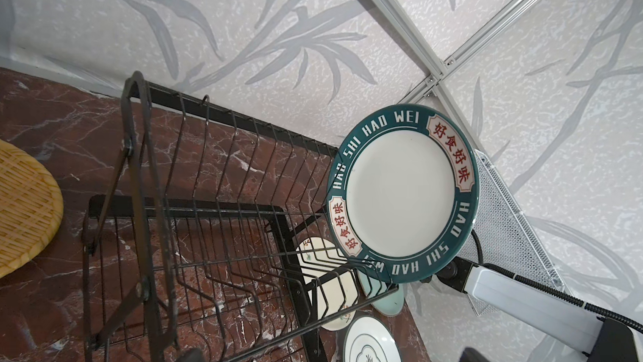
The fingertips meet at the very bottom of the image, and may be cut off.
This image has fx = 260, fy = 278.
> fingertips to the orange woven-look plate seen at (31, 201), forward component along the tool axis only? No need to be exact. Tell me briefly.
Close to 0.21 meters.
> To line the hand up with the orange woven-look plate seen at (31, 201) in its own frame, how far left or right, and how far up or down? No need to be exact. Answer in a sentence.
The gripper should go 0.35 meters to the left and 0.03 meters down.
